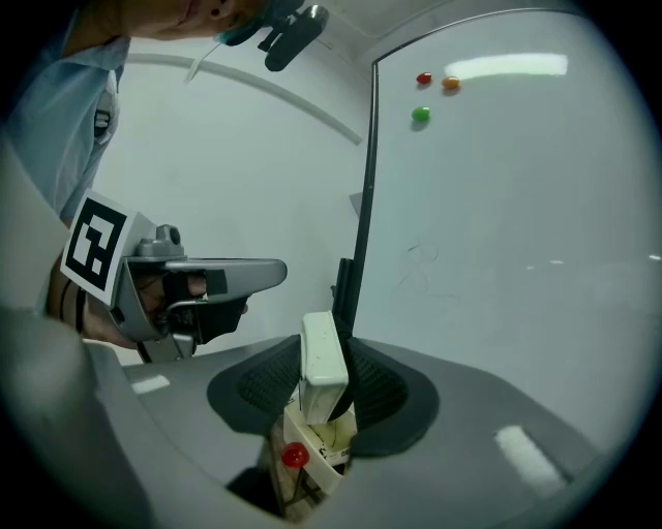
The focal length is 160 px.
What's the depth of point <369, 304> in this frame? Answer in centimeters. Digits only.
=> 20.2
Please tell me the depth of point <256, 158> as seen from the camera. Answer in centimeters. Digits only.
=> 67.6
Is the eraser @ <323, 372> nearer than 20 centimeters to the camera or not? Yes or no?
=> yes
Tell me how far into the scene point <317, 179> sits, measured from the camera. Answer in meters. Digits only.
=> 0.889
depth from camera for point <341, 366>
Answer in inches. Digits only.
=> 3.4
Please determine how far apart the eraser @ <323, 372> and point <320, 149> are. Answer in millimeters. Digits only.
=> 1134
